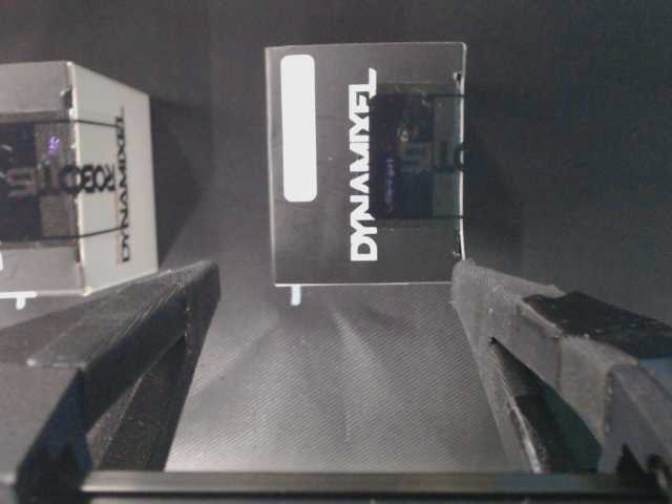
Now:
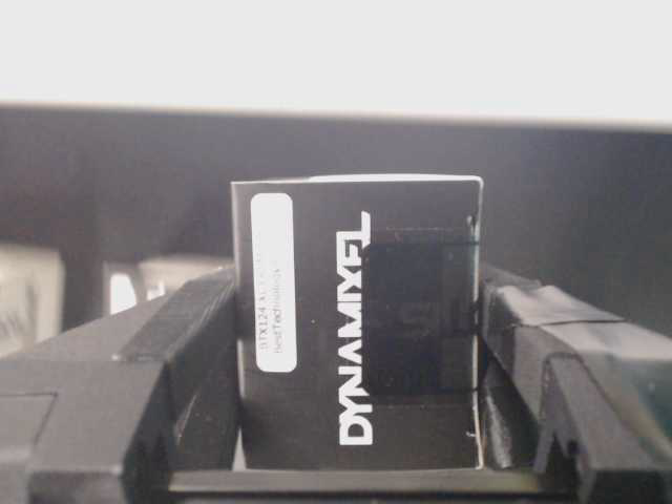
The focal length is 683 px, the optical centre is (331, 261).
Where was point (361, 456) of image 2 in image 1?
moved
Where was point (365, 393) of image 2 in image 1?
moved
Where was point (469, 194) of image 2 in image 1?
moved
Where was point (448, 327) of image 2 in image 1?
moved
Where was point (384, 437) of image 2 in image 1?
moved
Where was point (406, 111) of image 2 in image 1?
out of view
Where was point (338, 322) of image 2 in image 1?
moved
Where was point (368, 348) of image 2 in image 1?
moved
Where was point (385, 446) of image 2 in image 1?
moved
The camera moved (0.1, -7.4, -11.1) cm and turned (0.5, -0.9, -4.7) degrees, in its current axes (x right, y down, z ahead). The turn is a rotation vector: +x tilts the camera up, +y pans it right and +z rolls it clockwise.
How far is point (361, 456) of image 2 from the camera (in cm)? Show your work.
Same point in image 1: it moved, so can't triangulate
Estimated depth ≈ 13.2 cm
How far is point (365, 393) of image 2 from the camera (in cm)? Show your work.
Same point in image 1: it moved, so can't triangulate
Estimated depth ≈ 13.1 cm
